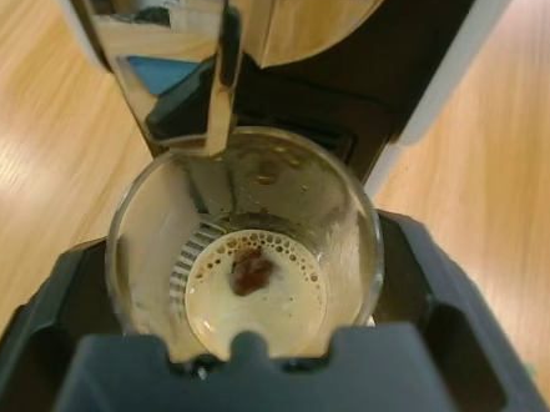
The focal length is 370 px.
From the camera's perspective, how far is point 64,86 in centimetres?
26.1

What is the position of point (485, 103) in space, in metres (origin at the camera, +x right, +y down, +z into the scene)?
(0.139, -0.067, 0.272)

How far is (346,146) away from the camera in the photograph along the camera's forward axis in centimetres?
11.6

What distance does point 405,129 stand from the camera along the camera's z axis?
4.18 inches

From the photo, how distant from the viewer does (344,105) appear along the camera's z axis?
102 millimetres

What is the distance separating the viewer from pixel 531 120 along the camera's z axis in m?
0.267

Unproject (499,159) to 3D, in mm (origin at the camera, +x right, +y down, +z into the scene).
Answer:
(139, -28, 251)

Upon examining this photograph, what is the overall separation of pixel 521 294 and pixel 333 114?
0.175 meters

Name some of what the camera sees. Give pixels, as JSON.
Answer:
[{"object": "glass cup", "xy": [245, 246]}]

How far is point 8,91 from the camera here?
0.841 ft

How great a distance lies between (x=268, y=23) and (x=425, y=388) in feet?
0.219

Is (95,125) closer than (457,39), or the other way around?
(457,39)

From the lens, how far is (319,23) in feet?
0.244

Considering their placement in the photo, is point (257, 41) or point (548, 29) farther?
point (548, 29)

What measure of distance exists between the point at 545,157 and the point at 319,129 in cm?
21.2

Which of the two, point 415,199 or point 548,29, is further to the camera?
point 548,29

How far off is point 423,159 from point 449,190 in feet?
0.083

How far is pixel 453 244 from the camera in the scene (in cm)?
22.2
